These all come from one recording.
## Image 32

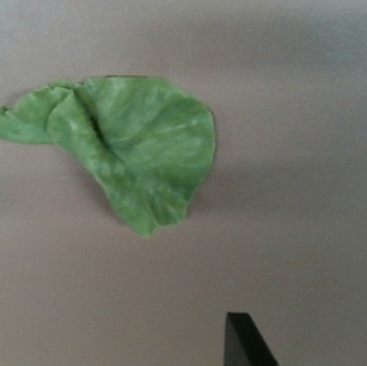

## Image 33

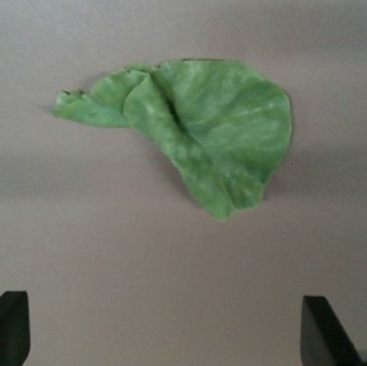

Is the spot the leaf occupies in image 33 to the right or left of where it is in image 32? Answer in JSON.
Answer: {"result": "right"}
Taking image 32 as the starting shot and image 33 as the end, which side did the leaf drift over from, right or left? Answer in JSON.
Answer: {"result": "left"}
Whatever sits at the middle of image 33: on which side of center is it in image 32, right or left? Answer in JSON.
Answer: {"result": "left"}
